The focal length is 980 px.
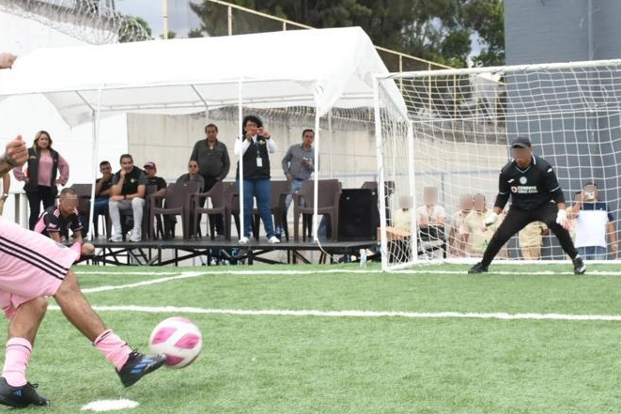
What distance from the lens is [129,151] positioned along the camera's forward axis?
21.0 meters

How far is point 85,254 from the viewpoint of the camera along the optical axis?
8.68 meters

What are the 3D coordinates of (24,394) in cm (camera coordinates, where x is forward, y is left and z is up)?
(467, 136, -89)

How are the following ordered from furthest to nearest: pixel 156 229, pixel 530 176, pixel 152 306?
pixel 156 229 > pixel 530 176 > pixel 152 306

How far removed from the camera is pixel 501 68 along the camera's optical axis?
11553 mm

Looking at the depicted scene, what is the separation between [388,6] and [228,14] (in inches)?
648

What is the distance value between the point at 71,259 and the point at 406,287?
5.16 m

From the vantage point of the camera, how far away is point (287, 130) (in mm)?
22831

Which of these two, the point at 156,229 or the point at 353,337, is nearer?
the point at 353,337

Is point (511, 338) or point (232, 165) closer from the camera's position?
point (511, 338)

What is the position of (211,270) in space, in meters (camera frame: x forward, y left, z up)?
(11.84, 1.19, -0.77)

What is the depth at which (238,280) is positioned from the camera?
10.5m

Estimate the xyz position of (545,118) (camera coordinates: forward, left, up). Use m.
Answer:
(16.45, -3.96, 1.49)

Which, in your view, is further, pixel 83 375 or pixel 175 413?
pixel 83 375

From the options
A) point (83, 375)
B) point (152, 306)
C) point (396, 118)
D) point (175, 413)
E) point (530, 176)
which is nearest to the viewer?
point (175, 413)

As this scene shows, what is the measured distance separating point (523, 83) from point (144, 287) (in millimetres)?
8864

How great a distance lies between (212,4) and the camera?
883 inches

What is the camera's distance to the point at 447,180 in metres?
16.6

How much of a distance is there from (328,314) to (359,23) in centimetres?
2987

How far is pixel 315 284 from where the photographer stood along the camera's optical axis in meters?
9.81

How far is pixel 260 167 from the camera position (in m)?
13.9

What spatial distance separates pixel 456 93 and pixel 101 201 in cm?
622

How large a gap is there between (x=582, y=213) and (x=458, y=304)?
6.49 metres
